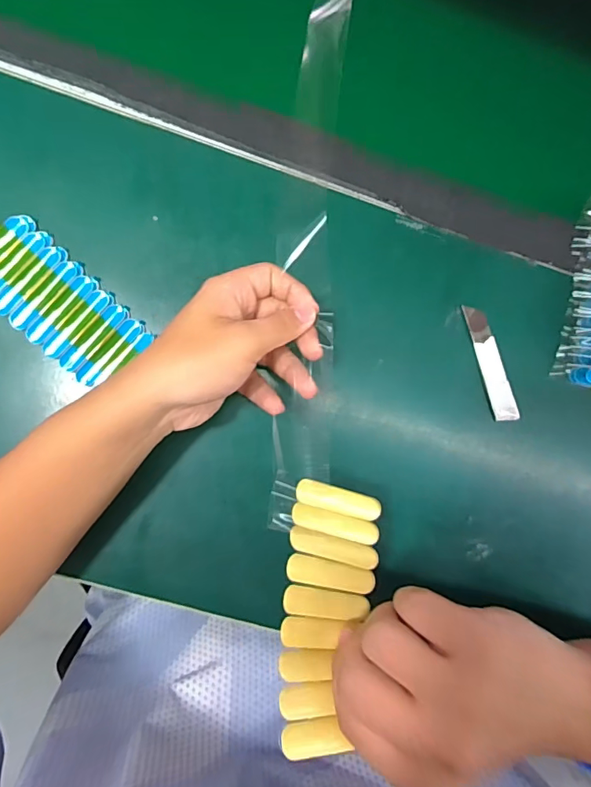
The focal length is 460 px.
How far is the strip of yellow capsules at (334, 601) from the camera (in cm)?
27.0
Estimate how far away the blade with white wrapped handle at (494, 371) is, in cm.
37.9
